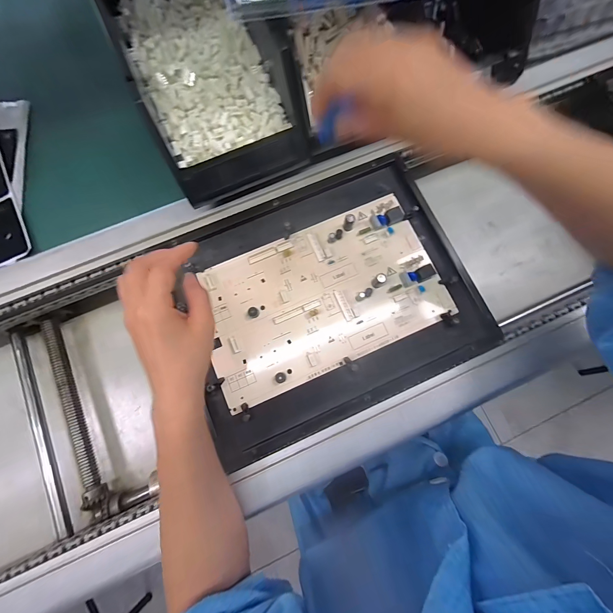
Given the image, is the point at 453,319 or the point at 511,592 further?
the point at 453,319

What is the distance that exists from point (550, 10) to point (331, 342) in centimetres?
50.8

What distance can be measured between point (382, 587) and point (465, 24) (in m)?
0.65

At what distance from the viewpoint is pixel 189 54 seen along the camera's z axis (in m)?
0.34

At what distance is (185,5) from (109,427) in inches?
22.26

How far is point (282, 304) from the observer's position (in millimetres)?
343

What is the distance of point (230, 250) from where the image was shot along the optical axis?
0.36 metres

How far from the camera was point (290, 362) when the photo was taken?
0.33 meters

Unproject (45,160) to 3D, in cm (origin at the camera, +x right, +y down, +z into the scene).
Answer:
(-34.4, -19.2, 37.3)

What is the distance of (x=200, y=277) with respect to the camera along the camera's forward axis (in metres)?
0.34

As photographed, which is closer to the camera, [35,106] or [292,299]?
[292,299]

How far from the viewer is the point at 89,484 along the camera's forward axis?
0.37 meters

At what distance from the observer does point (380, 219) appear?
35.5 cm

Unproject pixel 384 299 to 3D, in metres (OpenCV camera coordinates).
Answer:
(0.095, -0.009, 0.346)

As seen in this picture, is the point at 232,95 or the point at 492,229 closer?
the point at 232,95

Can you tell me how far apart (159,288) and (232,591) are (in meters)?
0.25

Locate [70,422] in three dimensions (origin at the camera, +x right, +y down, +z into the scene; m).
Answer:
(-0.318, 0.156, 0.382)

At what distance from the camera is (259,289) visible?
349 mm

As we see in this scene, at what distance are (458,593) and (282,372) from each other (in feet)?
0.72

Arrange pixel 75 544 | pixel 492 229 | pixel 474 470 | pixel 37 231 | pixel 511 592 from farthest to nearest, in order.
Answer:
pixel 492 229 > pixel 37 231 > pixel 75 544 > pixel 474 470 > pixel 511 592

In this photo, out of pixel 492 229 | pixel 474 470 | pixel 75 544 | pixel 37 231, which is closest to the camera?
pixel 474 470

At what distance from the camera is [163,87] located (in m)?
0.32

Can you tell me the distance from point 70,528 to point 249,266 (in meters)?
0.40
